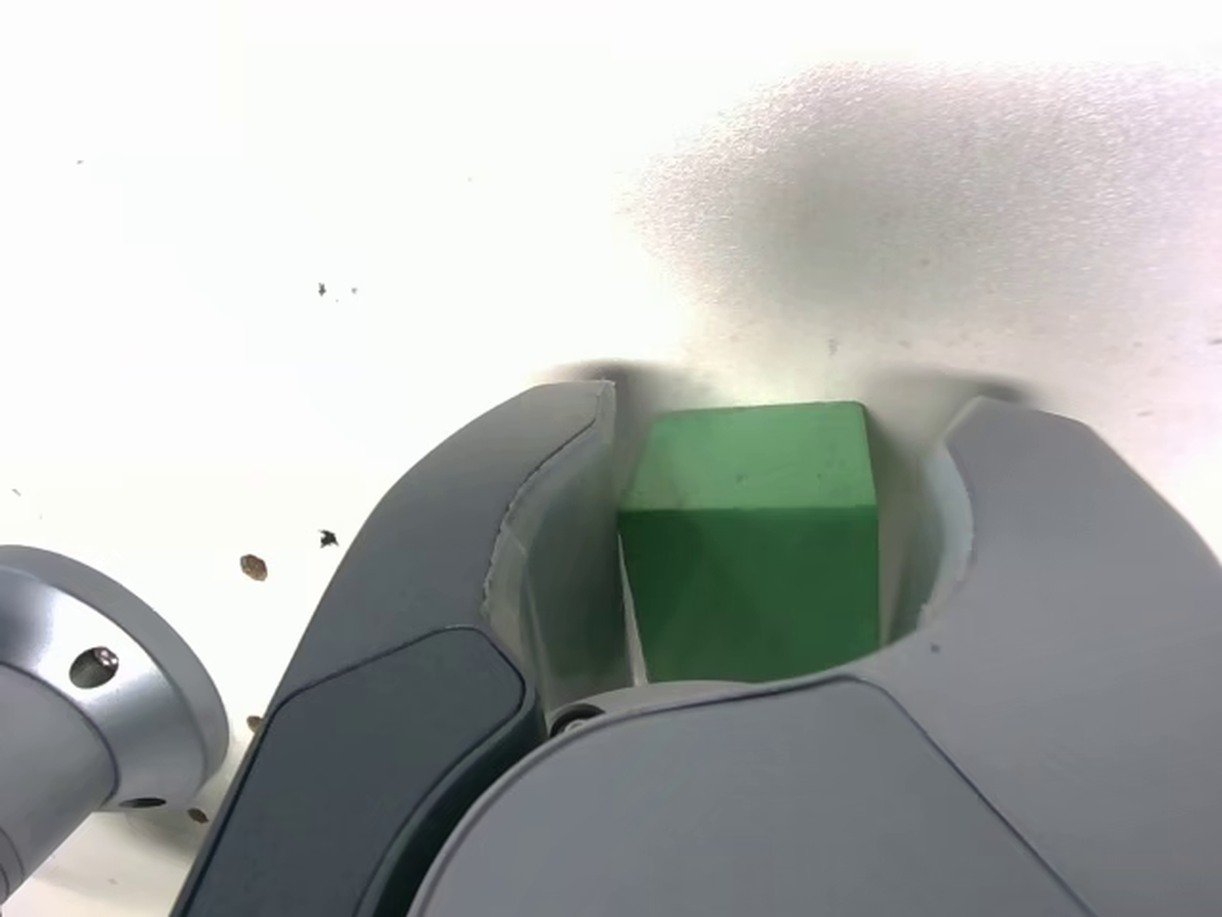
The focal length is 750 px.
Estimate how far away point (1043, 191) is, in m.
0.12
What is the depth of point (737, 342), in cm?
14.3
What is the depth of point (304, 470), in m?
0.18
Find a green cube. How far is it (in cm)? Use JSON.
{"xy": [749, 511], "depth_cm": 11.3}
